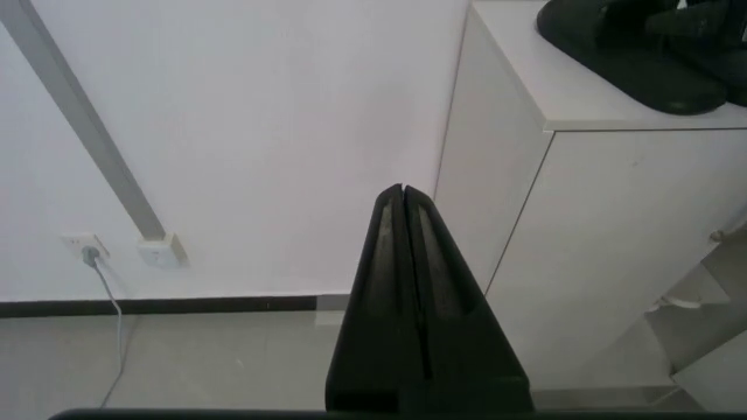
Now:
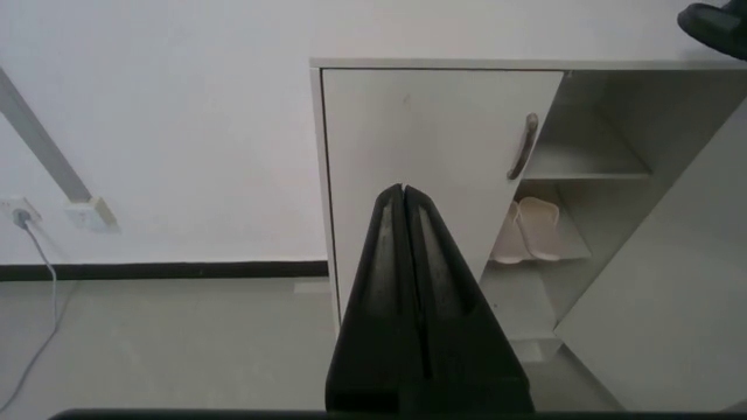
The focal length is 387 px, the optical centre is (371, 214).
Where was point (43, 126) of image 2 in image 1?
[127, 164]
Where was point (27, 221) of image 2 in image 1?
[96, 258]
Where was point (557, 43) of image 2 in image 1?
out of view
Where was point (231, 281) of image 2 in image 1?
[301, 315]
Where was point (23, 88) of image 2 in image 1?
[112, 126]
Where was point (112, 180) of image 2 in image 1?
[191, 217]
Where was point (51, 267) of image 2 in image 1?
[116, 303]
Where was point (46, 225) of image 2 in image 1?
[114, 262]
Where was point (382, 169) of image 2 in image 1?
[574, 234]
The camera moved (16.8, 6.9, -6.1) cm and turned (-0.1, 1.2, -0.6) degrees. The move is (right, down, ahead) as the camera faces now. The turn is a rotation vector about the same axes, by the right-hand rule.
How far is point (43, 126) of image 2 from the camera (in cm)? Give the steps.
Match in image 1: (127, 164)
Lens distortion: small
Without the rotation = (127, 164) rotated by (0.1, -1.2, 0.6) degrees = (116, 160)
Parallax in x = 116 - 43 = 73 px
Pixels from centre = 116 - 371 = -255 px
Depth = (focal length × move right - pixels from centre × move ahead) / parallax = (387 × 16.8 - (-255) × (-6.1)) / 73 = (6501.6 - 1555.5) / 73 = 4946.1 / 73 = 67.8 cm
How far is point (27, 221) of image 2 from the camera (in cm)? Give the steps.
Match in image 1: (96, 258)
Lens distortion: small
Without the rotation = (96, 258) rotated by (0.1, -1.2, 0.6) degrees = (83, 255)
Parallax in x = 83 - 27 = 56 px
Pixels from centre = 83 - 371 = -288 px
Depth = (focal length × move right - pixels from centre × move ahead) / parallax = (387 × 16.8 - (-288) × (-6.1)) / 56 = (6501.6 - 1756.8) / 56 = 4744.8 / 56 = 84.7 cm
